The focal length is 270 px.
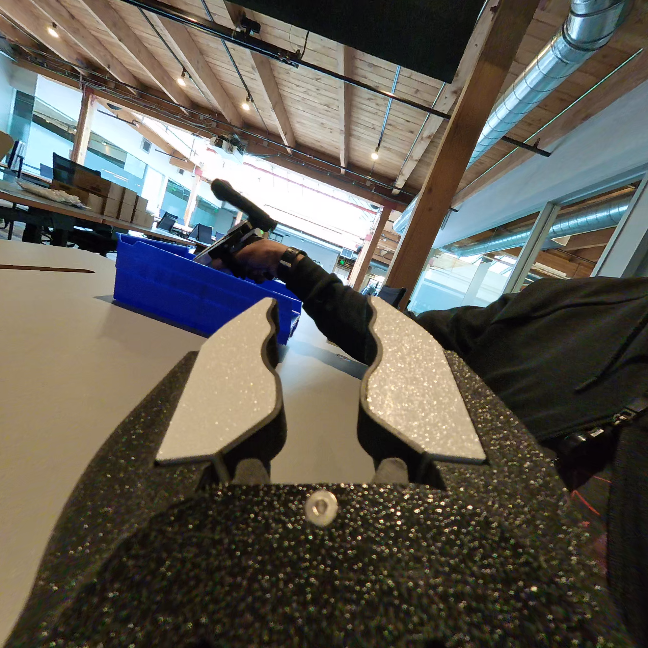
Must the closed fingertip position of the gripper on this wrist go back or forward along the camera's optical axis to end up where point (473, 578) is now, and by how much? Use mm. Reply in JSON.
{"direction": "back", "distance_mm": 102}

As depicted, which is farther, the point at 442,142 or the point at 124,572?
the point at 442,142

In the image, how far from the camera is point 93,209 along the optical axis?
2.114m

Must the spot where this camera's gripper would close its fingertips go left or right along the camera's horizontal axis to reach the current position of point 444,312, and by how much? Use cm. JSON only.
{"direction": "right", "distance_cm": 21.9}

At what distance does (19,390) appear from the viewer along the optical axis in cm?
19.5

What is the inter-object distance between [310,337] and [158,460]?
62.4 cm

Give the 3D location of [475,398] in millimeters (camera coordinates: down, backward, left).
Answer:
(21, -77, -43)

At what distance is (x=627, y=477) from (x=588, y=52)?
97.44 inches

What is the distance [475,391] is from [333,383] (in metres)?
0.366

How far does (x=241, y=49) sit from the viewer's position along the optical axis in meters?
3.692

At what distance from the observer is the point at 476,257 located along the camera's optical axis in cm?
471.8

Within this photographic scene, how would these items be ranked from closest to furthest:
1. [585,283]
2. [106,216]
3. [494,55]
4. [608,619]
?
[608,619] < [585,283] < [494,55] < [106,216]

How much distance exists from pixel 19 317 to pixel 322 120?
558.4 cm

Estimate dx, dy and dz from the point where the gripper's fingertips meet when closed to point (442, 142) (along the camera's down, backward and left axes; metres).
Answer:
(-1.098, -1.519, -0.724)

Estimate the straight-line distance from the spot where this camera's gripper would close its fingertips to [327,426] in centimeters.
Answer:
20.2

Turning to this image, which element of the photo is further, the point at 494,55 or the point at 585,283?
the point at 494,55

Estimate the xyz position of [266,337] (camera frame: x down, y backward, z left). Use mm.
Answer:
(5, -100, 21)

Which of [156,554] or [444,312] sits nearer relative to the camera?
[156,554]

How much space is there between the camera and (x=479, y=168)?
412.8cm

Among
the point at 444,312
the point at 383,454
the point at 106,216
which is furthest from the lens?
the point at 106,216

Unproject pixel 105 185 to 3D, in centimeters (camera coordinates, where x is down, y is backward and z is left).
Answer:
(-111.6, -218.4, 175.8)

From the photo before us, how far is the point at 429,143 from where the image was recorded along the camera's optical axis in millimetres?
4168

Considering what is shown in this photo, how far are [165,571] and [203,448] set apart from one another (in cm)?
2.3

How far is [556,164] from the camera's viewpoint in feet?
9.048

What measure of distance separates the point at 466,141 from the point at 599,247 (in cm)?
348.3

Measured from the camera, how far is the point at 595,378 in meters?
0.235

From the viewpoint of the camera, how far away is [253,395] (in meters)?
0.077
